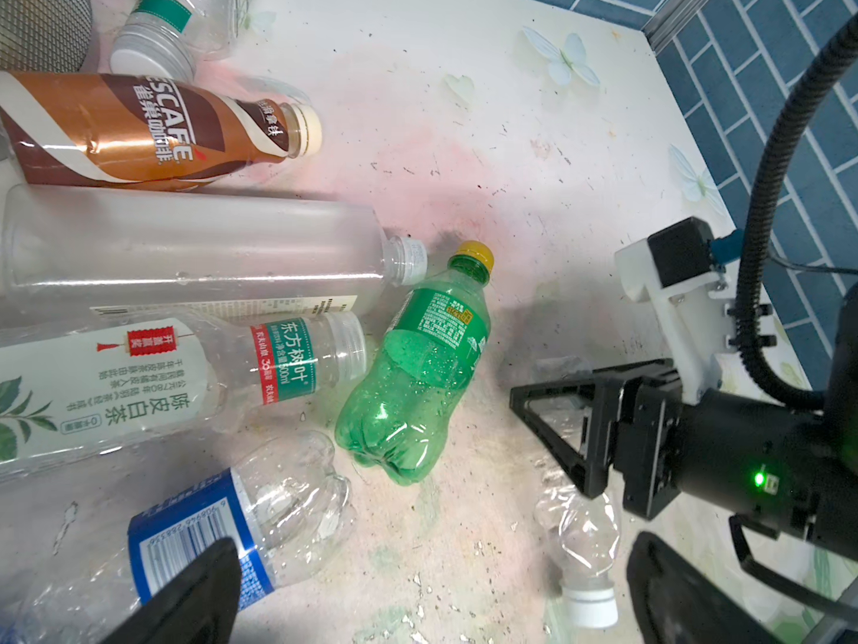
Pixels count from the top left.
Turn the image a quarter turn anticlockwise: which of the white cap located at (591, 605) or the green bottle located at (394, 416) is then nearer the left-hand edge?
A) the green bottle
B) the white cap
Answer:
A)
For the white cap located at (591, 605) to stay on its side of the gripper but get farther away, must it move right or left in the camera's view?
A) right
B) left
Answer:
A)
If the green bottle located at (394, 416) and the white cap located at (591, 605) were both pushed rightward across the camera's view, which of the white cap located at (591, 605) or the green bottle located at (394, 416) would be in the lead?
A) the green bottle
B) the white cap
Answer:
B)
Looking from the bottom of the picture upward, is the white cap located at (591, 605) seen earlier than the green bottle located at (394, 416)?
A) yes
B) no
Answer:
A)
